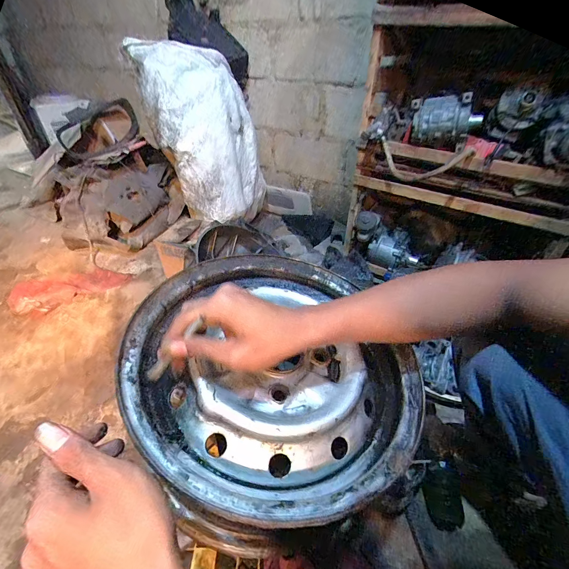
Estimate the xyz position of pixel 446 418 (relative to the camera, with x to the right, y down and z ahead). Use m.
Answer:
(0.428, 0.354, 0.798)

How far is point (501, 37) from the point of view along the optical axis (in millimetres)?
689

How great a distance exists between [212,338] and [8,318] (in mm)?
1192

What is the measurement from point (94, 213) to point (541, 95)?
59.69 inches

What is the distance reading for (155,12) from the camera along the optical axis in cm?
135.4

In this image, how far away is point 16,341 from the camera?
982 millimetres

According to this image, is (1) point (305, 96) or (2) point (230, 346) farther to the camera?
(1) point (305, 96)

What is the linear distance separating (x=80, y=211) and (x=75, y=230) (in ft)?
0.283

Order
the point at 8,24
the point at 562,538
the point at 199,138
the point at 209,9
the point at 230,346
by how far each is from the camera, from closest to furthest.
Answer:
1. the point at 230,346
2. the point at 562,538
3. the point at 199,138
4. the point at 209,9
5. the point at 8,24

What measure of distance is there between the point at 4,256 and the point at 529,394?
1.818 metres

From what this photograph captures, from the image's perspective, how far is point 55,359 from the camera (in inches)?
37.08

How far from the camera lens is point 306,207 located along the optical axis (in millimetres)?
1457

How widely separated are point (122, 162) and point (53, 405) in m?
0.954

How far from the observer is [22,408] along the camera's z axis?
827mm

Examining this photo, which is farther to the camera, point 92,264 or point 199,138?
point 92,264

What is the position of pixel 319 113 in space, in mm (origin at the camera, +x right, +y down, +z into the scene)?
(143, -693, 1226)

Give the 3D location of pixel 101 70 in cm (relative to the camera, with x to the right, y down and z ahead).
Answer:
(-108.1, -126.4, 178.3)

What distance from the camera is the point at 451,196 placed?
853 mm

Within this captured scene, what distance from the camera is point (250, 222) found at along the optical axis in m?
1.461

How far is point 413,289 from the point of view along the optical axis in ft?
1.078

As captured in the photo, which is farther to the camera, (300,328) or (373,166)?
(373,166)

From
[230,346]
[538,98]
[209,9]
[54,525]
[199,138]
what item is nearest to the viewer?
[54,525]

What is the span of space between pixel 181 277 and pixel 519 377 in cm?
44.3
